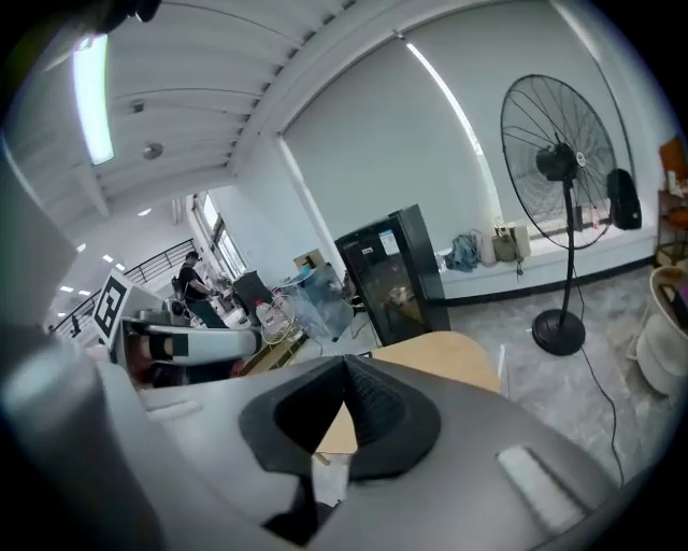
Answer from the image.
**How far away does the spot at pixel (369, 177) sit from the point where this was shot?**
roughly 56.3 in

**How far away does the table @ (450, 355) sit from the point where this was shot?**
roughly 22.8 in

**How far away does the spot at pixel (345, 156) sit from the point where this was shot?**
roughly 56.0 in

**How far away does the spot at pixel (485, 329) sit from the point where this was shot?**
roughly 38.9 in

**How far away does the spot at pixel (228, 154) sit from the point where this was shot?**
roughly 72.0 in

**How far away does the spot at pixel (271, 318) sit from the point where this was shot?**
roughly 82.7 in

